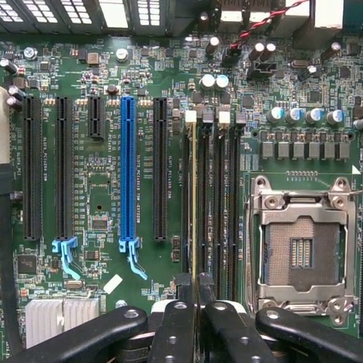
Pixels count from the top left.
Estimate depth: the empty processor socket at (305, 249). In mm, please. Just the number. 201
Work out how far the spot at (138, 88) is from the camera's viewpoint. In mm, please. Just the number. 195
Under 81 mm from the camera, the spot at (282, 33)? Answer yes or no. No.
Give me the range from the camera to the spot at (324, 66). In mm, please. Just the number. 204
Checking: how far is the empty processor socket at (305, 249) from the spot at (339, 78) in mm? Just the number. 119
